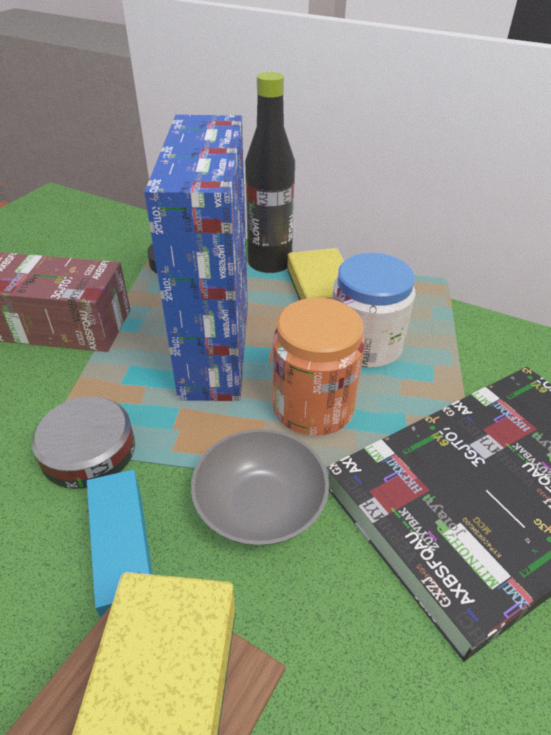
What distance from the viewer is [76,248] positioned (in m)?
0.78

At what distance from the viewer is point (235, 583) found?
1.397ft

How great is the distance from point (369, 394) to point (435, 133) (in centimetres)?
48.7

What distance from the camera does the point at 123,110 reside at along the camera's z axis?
1722 mm

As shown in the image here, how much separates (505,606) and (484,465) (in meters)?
0.12

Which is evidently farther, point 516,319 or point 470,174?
point 470,174

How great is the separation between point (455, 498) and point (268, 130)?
1.432 feet

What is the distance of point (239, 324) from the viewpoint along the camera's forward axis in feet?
1.73

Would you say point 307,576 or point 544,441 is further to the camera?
point 544,441

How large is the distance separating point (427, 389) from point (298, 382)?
169mm

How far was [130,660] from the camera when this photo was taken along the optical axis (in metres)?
0.28

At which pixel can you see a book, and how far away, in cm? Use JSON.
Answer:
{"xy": [463, 508], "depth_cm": 44.5}

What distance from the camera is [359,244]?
1022 millimetres

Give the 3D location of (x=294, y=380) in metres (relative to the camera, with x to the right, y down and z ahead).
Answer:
(0.017, 0.011, 0.484)

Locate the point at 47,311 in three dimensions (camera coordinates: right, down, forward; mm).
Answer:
(-240, -59, 586)

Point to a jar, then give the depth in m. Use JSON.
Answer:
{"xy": [378, 302], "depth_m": 0.541}

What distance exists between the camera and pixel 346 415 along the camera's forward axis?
1.717 feet

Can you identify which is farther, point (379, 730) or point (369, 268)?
point (369, 268)

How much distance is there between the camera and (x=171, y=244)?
0.44 meters
